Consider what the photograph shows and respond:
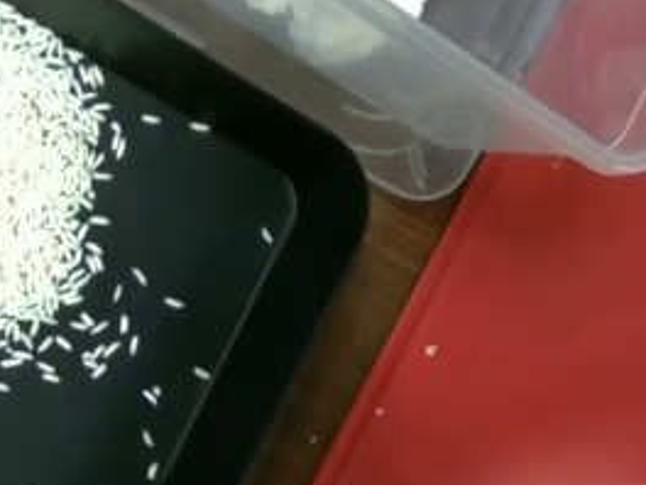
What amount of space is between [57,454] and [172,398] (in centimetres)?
4.3

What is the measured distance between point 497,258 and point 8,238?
0.18m

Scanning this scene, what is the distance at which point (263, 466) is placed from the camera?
29.2 cm

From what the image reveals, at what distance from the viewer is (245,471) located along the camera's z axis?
0.26m

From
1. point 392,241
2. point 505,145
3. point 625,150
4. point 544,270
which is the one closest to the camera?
point 625,150

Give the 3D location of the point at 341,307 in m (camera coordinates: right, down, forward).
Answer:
(0.007, 0.025, 0.301)

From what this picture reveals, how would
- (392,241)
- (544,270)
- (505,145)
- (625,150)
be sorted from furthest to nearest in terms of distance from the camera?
(544,270), (392,241), (505,145), (625,150)

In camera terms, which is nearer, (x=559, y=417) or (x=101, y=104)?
(x=101, y=104)

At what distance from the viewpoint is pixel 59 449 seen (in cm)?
26.3

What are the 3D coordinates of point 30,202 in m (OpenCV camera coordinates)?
(-0.094, -0.013, 0.254)

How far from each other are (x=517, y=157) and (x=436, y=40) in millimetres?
141

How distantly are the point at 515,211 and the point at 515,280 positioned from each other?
0.091ft

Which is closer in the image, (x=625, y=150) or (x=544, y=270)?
(x=625, y=150)

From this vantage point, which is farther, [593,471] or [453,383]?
[593,471]

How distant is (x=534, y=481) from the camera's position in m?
0.33

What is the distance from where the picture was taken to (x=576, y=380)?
33.9 centimetres

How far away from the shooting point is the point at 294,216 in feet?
0.94

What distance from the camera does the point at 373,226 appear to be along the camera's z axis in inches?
11.96

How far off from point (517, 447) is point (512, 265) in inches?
2.99

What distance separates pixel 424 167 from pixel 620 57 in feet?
0.26

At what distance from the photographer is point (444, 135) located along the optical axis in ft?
0.93

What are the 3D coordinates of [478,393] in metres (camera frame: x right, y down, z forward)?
(0.063, 0.061, 0.321)

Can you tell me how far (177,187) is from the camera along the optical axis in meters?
0.27
